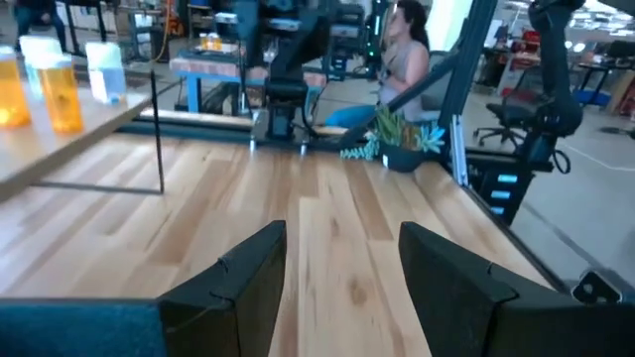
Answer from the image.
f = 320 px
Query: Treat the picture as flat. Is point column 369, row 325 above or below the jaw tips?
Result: below
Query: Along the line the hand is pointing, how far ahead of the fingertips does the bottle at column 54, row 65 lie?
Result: approx. 191 mm
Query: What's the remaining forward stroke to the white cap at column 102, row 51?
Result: approx. 277 mm
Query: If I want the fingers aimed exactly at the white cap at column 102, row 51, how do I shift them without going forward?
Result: 248 mm to the left and 71 mm up
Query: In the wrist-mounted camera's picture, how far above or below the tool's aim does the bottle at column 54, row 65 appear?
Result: 55 mm up
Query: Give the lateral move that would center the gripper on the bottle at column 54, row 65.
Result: 238 mm to the left
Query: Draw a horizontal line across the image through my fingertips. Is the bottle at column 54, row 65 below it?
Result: no
